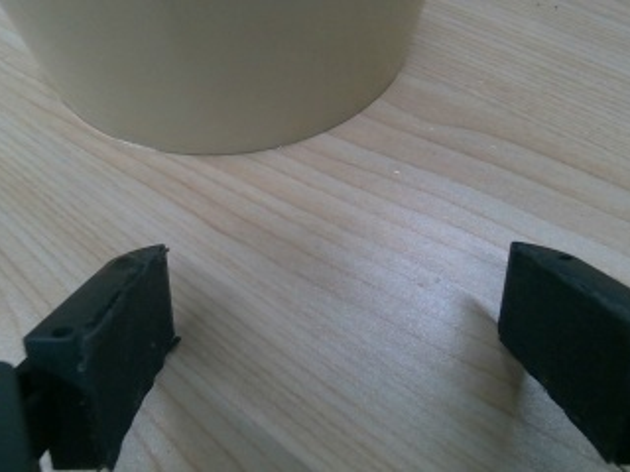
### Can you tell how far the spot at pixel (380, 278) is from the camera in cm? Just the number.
10.9

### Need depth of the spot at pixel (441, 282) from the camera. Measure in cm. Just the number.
10.9

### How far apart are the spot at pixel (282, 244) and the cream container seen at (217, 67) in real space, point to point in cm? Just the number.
4.7

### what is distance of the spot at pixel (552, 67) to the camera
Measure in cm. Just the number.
15.0

